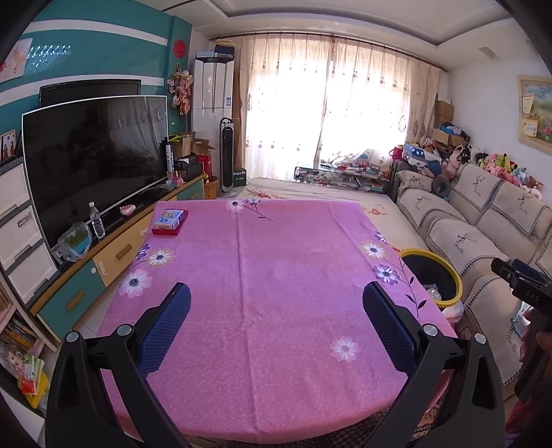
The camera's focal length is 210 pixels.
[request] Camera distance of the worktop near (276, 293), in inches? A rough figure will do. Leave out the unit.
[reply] 14
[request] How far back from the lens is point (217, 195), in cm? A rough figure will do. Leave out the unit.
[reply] 251
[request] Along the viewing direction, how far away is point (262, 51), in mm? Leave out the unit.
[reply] 2179
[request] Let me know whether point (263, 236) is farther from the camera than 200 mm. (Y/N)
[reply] Y
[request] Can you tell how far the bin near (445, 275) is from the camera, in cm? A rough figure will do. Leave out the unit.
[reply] 48
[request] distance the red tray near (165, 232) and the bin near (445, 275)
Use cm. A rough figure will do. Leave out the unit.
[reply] 80
